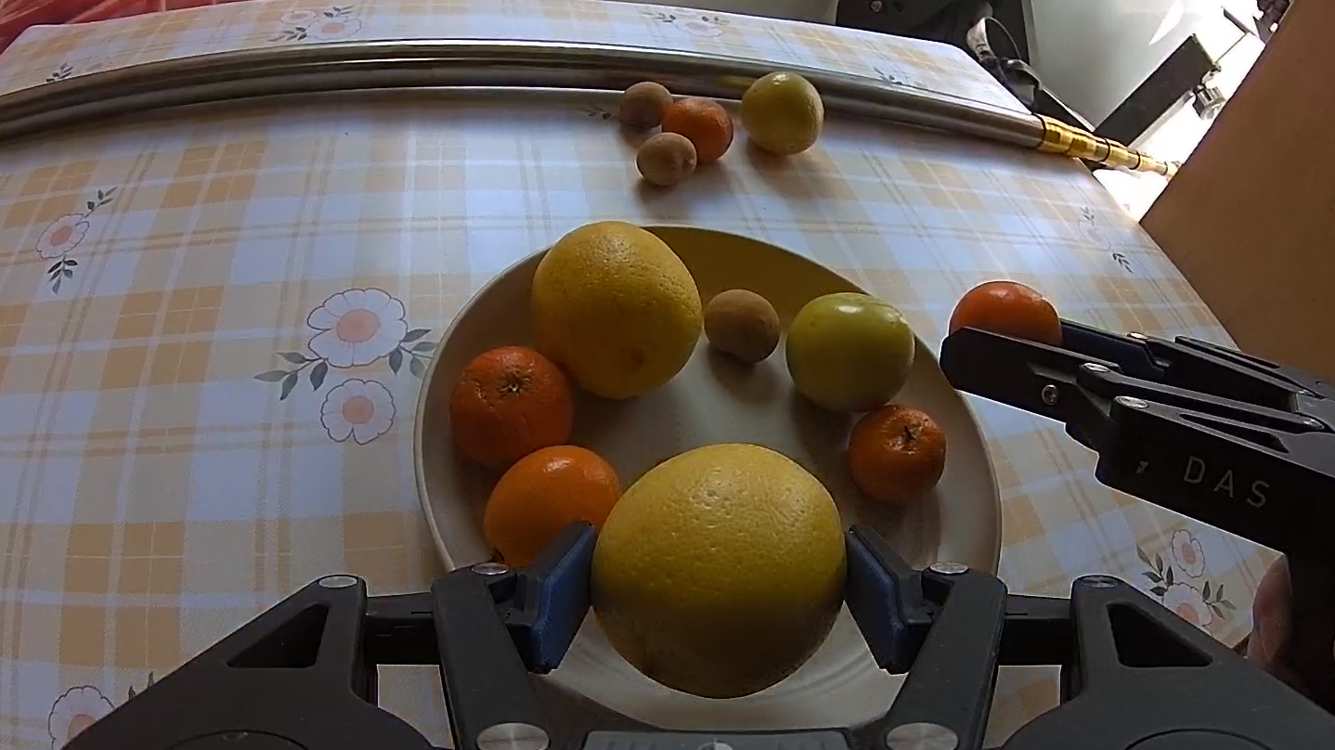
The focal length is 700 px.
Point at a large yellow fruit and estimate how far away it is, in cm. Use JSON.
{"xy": [719, 567], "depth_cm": 11.4}
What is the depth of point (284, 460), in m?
0.190
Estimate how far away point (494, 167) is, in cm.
30.7
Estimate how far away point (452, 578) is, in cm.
9.6
